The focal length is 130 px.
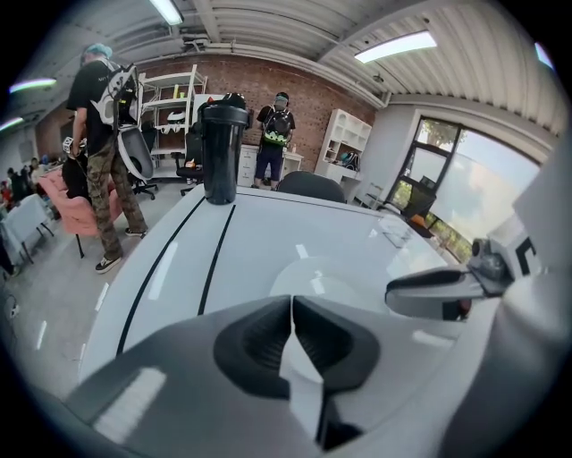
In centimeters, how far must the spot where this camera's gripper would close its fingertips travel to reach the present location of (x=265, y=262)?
8.8

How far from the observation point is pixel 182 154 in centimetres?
178.4

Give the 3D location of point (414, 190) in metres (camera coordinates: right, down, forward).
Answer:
(2.024, -0.616, 1.705)

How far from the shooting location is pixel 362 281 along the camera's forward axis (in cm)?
19.2

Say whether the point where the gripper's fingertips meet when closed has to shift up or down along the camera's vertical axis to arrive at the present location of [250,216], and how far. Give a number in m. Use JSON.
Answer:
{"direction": "up", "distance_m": 0.077}

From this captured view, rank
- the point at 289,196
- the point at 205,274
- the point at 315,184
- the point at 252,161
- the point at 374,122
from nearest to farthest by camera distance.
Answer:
the point at 205,274, the point at 289,196, the point at 315,184, the point at 252,161, the point at 374,122

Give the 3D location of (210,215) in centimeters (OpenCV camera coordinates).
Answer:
(-15.5, -2.6, 23.8)

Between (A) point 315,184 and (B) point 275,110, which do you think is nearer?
(A) point 315,184

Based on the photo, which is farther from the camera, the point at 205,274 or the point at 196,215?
the point at 196,215

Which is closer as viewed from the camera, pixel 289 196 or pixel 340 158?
pixel 289 196

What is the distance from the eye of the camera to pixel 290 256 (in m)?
0.206

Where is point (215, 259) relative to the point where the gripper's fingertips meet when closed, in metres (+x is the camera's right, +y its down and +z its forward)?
(-0.109, -0.011, 0.058)

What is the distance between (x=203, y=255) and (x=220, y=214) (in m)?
0.105

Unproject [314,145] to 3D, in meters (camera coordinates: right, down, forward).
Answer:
(0.546, -1.921, 2.802)

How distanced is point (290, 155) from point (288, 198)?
92.83 inches

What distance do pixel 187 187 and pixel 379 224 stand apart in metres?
2.677

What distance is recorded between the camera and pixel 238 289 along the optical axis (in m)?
0.144

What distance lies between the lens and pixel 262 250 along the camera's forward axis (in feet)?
0.666

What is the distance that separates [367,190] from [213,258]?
3.515 m

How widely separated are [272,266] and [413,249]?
16.69 inches

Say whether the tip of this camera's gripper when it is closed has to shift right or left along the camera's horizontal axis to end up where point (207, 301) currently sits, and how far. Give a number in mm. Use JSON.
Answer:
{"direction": "left", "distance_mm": 98}

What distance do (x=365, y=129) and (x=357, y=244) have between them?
12.011 feet

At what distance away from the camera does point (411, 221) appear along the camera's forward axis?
167.5 cm

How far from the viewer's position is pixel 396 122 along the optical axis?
2084 mm

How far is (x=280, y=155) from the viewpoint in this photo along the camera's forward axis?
6.221ft

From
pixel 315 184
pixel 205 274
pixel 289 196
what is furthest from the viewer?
pixel 315 184

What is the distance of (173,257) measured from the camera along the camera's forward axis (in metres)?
0.149
